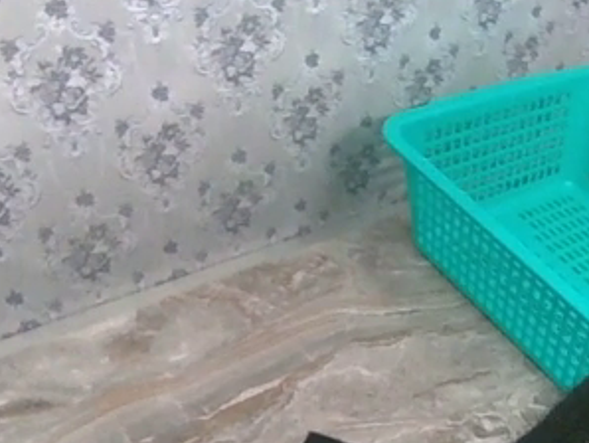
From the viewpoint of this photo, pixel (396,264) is 24.6 inches away.
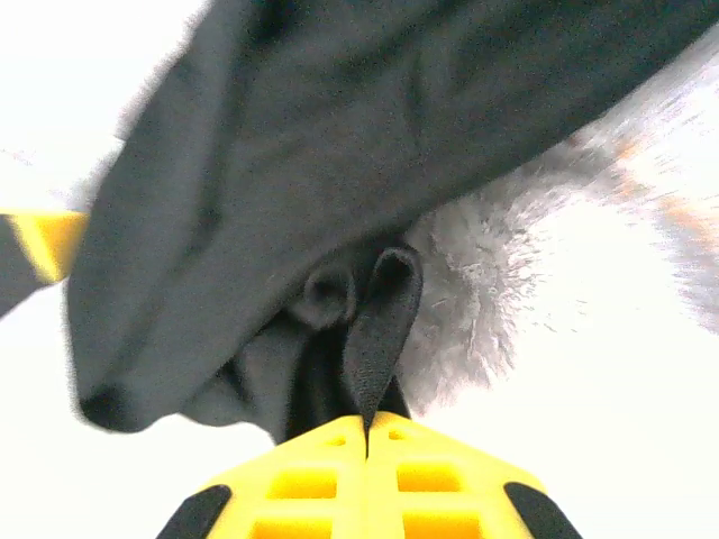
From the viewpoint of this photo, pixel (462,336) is 6.0 inches away.
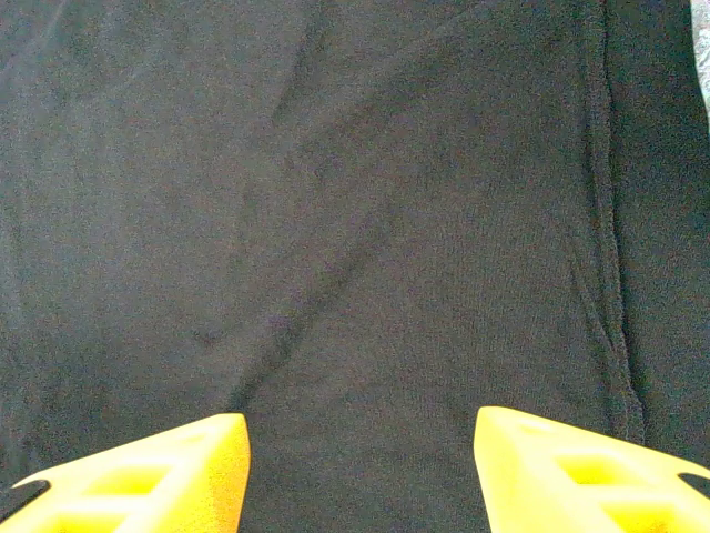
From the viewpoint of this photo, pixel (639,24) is 6.5 inches away.
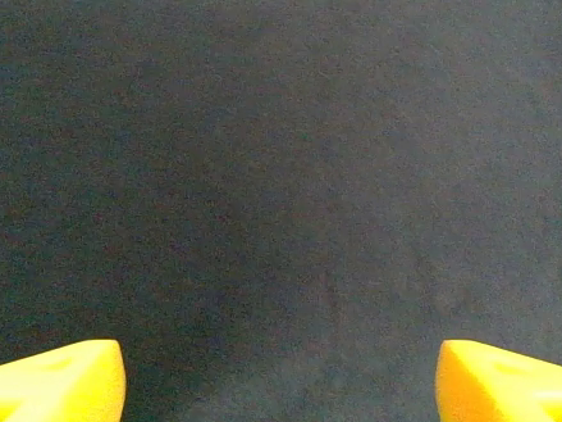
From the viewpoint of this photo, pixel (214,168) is 4.9 inches away.
